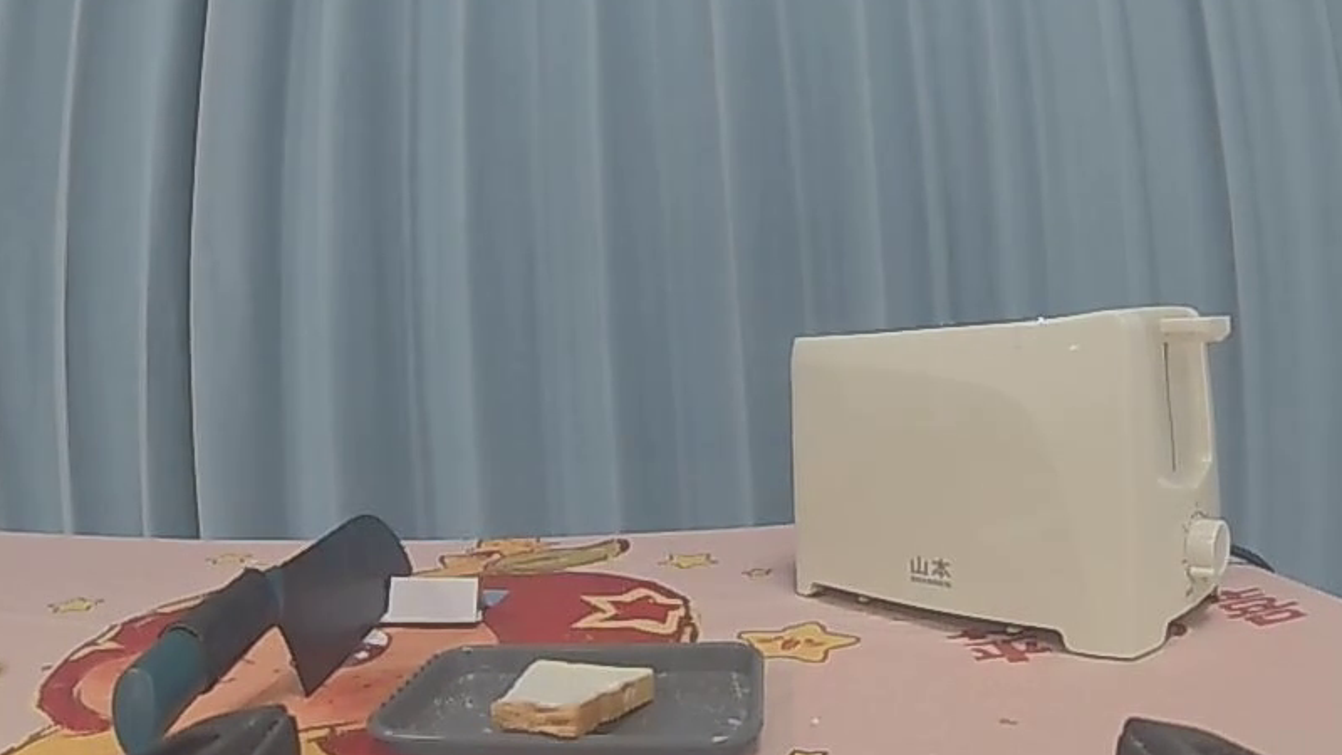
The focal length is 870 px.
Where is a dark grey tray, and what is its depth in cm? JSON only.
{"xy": [698, 725], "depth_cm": 33.2}
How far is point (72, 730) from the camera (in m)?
0.31
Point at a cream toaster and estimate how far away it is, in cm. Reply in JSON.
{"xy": [1034, 465], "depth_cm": 39.7}
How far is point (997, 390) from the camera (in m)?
0.41
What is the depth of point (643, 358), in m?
1.24
